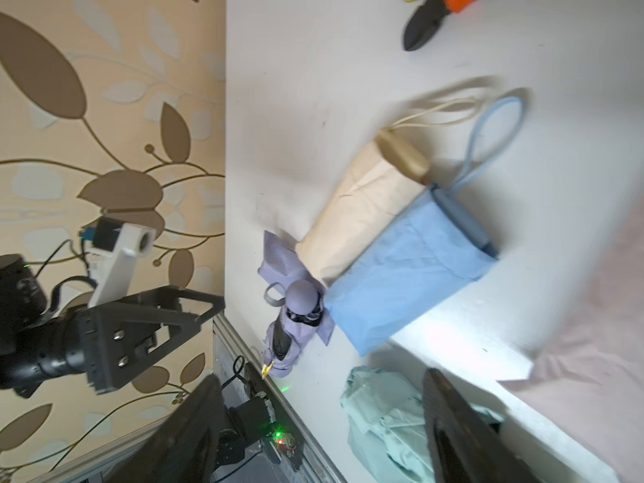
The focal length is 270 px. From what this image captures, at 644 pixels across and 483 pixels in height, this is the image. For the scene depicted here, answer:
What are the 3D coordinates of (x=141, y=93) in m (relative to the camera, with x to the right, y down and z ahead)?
(-0.346, -0.264, 0.500)

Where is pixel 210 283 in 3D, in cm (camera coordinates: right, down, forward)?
(-29.7, 10.2, 70.8)

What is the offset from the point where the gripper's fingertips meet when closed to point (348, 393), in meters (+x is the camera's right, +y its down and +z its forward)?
(0.029, 0.091, 0.175)

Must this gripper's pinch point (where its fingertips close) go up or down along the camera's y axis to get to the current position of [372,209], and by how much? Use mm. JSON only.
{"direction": "up", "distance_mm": 75}

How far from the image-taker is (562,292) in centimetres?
18.0

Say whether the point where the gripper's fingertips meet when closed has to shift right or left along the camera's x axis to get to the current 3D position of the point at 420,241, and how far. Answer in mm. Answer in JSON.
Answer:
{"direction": "right", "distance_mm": 78}

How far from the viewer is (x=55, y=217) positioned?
474mm

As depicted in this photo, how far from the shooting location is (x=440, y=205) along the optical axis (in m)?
0.200

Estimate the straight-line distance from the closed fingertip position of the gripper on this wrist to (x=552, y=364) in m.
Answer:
0.141

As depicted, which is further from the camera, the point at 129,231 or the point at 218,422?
the point at 129,231

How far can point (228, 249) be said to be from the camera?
608mm

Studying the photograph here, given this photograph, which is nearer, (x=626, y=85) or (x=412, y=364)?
(x=626, y=85)

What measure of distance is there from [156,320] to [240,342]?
1.212 ft

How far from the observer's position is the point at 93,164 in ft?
1.596

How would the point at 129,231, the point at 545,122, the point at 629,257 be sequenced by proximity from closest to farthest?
the point at 629,257 < the point at 545,122 < the point at 129,231

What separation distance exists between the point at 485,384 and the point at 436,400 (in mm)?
181

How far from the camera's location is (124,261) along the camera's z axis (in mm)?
290

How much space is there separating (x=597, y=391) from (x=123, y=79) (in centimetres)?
69.8

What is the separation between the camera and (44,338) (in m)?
0.263

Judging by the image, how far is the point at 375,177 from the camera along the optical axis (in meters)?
0.226

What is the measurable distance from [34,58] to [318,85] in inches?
18.25

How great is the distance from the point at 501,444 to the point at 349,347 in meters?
0.281

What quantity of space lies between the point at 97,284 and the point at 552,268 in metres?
0.407

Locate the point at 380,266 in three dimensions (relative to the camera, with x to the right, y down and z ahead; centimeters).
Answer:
(5.0, 2.0, 23.6)

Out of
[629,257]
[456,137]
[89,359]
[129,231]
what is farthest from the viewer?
[129,231]

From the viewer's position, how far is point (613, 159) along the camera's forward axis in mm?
157

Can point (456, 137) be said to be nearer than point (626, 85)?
No
